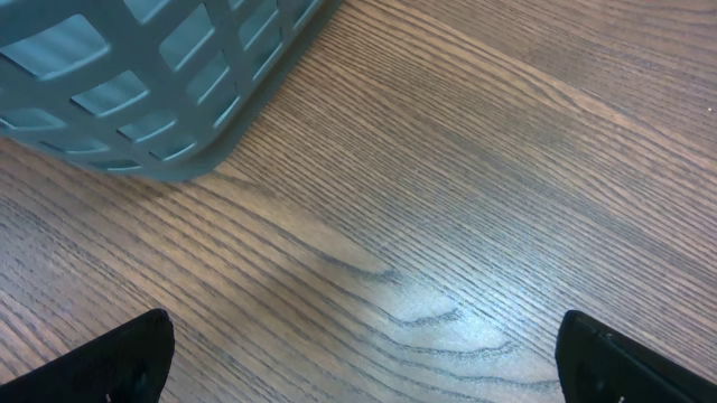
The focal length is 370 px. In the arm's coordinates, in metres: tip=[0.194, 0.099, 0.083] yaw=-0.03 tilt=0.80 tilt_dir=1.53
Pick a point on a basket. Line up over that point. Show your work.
Basket: at (187, 71)
Spot straight below the gripper: (354, 331)
Gap right in the image: about -0.060 m
Gap up in the image: about 0.084 m
Image right, in the arm's axes = (cos(yaw), sin(yaw)) = (cos(-0.03), sin(-0.03)) = (1.000, -0.030)
Image up, in the arm's axes = (-sin(yaw), cos(yaw)) = (0.030, 1.000)
Move = gap right * image right + gap up * image up = -0.060 * (1.000, -0.030) + 0.084 * (0.030, 1.000) = (-0.057, 0.086) m
Target = tip + move = (0.194, 0.099) + (-0.057, 0.086) = (0.137, 0.185) m
Distance to move = sqrt((-0.057)^2 + 0.086^2) = 0.103 m
Already lined up (within 0.02 m)? 0.103 >= 0.02, so no
